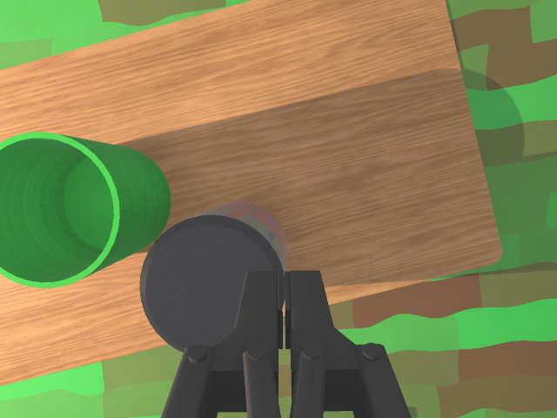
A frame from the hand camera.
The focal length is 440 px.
Estimate the extra distance from the camera to point 364,240 compared with point 36,274. [meters] Just the number.
Answer: 0.080
Okay, the mug near 75,206 versus the can near 208,271: which one's closer to the camera?
Answer: can
How far back from the lens is point 298,135? [meters] Just the number.
Answer: 0.311
How distant is point 101,146 from the can near 208,271? [meters] Just the number.
Answer: 0.103
Estimate the distance that separates the mug near 75,206 and point 209,220. [meters] Just the number.
Answer: 0.164
